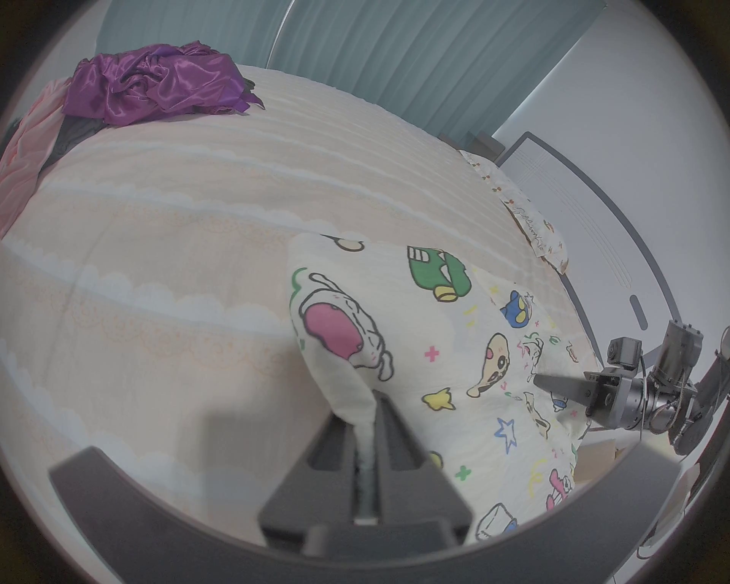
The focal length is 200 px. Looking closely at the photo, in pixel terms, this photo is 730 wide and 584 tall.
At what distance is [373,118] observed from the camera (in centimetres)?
49.0

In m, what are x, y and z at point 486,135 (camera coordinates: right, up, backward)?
(0.951, 1.211, -1.113)

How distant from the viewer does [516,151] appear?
3.074 ft

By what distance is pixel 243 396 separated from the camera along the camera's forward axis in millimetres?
73

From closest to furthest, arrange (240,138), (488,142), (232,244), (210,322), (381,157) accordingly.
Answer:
(210,322), (232,244), (240,138), (381,157), (488,142)

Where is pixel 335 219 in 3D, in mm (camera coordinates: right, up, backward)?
(-23, 60, -155)

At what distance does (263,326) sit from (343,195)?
143 mm

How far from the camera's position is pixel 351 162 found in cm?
22.9

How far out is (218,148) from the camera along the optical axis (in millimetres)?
142

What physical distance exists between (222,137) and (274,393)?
0.847ft

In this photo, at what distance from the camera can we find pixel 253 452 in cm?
6.2

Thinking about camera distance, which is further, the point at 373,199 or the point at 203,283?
the point at 373,199

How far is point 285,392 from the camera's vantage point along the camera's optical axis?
0.267ft

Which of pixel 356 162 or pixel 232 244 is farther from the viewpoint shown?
pixel 356 162

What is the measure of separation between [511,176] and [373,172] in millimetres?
1337

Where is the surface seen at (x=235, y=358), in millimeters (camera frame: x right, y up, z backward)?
(-59, -31, -79)

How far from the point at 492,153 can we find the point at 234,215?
66.01 inches

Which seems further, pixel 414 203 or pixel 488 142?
pixel 488 142

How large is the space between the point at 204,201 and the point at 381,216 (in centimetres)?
15.2

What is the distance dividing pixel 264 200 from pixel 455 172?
2.035 feet

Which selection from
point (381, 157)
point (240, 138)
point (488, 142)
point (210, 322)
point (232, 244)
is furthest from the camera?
point (488, 142)

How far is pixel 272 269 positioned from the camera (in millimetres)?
110

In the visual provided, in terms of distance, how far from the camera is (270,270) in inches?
4.30
